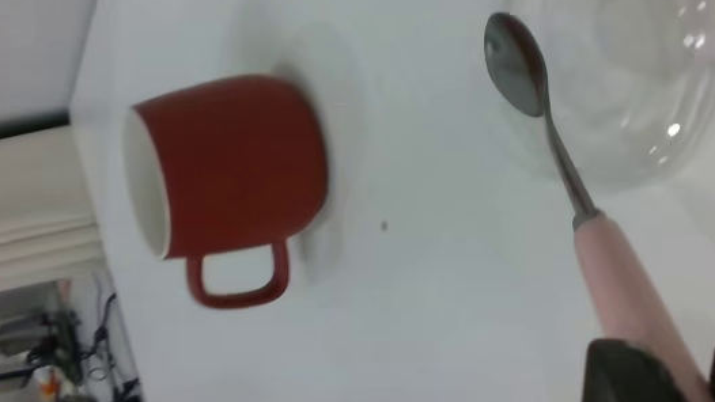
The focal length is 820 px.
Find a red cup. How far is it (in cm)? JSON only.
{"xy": [226, 159], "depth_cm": 39.7}
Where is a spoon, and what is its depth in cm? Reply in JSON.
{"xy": [634, 315], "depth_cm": 13.1}
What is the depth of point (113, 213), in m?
0.908
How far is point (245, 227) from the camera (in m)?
0.412
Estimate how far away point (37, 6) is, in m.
0.777
